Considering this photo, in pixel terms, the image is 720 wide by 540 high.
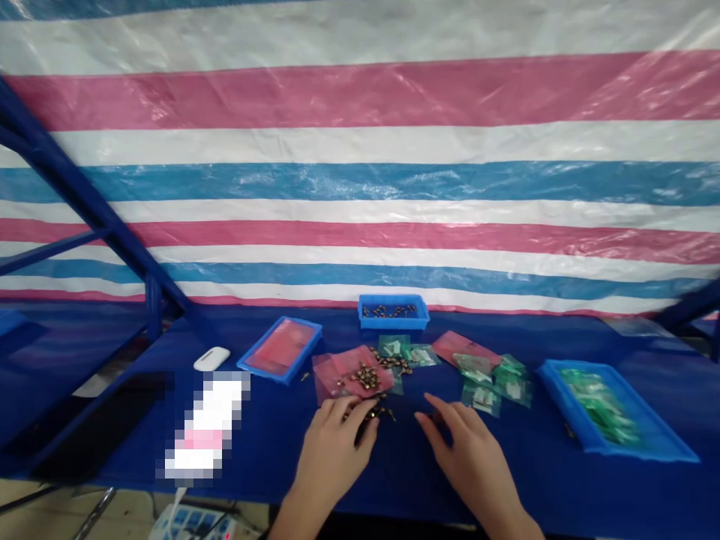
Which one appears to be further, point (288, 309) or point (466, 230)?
point (288, 309)

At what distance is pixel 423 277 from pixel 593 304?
0.400 meters

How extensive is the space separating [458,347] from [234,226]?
55.1 cm

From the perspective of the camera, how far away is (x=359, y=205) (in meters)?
0.429

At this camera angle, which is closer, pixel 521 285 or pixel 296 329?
pixel 296 329

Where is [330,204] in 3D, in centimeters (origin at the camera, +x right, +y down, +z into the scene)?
(-5.5, -15.7, 42.6)

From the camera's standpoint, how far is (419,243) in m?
0.492

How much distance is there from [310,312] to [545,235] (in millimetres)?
556

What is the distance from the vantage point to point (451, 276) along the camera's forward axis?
1.794 ft

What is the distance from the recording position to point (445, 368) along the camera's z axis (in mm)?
442

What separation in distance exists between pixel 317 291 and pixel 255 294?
164mm

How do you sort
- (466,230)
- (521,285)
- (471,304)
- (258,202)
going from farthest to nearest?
(471,304) > (521,285) > (466,230) > (258,202)

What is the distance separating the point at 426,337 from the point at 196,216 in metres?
0.632

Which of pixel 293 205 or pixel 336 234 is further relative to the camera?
pixel 336 234

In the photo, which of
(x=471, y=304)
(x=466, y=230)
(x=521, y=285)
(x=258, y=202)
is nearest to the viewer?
(x=258, y=202)

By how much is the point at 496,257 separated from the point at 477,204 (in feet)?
0.522

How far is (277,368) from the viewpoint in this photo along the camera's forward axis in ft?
1.351

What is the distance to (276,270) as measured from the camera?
54.0 cm

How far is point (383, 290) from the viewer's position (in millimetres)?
578

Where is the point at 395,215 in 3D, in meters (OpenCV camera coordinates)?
(0.065, -0.134, 0.442)

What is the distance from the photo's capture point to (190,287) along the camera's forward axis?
0.569 meters

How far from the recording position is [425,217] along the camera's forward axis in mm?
446

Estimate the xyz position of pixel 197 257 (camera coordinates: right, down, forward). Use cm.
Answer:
(-36.4, -3.7, 50.7)
